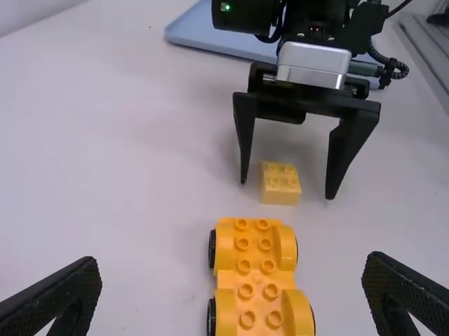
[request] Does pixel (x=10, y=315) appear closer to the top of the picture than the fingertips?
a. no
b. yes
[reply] a.
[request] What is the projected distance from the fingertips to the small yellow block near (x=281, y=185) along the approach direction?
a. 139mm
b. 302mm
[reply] a.
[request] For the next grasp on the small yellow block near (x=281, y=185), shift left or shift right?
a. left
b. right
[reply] b.
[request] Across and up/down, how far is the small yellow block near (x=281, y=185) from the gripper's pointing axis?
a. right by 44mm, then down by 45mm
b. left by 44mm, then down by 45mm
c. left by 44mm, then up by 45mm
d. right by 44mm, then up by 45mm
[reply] a.
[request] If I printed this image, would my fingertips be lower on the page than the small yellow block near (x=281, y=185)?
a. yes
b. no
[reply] a.
